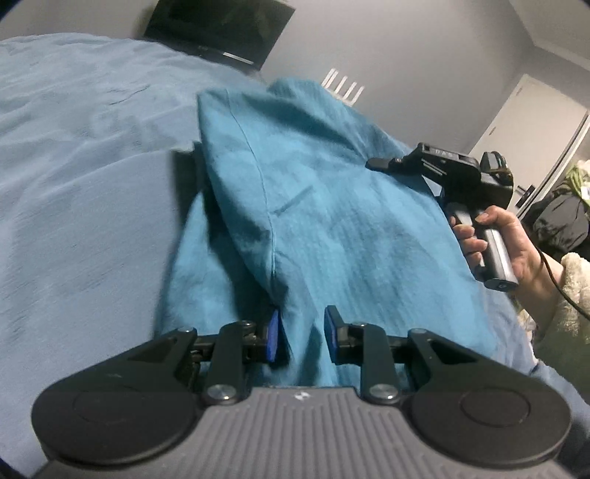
Looking at this photo, what's the depth of pixel (363,328)? -> 0.3 feet
what depth is the white router at (350,91) at -> 5.8 feet
What depth would a depth sensor at the camera report for pixel (380,148)? -> 1.0 feet
Pixel (330,18) is how far from the camera? -> 4.6 feet
Say the depth of the dark TV screen at (217,26). -> 4.1 feet
Measure the white router at (350,91) to the dark TV screen at (217,26), straight line. -> 3.4 feet
How far does the camera sit from pixel (369,72)? -> 5.5 feet
